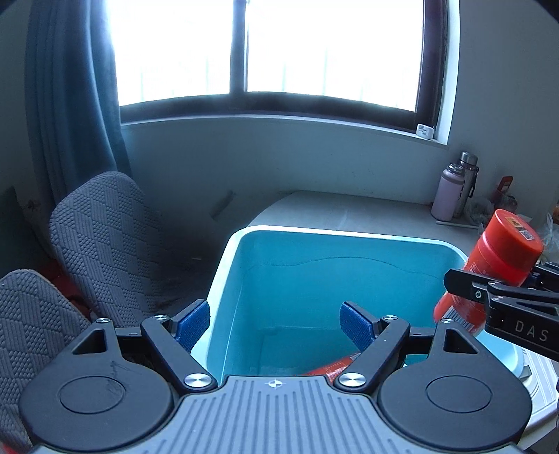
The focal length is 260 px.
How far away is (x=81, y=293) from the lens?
19.30 inches

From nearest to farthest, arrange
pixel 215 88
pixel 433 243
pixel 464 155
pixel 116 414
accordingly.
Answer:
pixel 116 414
pixel 433 243
pixel 464 155
pixel 215 88

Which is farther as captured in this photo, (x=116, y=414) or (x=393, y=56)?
(x=393, y=56)

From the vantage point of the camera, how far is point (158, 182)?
89.7 cm

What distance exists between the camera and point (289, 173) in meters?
0.85

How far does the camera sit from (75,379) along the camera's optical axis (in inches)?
1.89

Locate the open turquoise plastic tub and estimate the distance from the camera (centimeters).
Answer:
[245,272], 32.2 centimeters

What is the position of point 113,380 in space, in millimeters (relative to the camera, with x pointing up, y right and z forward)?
(-37, -43, 52)

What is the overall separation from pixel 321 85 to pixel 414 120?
1.248 ft

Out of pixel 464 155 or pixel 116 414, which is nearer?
pixel 116 414

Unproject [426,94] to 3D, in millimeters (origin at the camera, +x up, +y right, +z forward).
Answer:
(546, 557, 739)

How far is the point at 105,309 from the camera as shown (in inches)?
20.86

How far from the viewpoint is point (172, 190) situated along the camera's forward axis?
91.2 cm

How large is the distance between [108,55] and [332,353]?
1033 mm

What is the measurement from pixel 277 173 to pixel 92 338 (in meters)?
0.82

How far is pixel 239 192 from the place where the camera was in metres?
0.90

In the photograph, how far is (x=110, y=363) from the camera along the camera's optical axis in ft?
0.20

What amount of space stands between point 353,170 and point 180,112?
0.66 metres
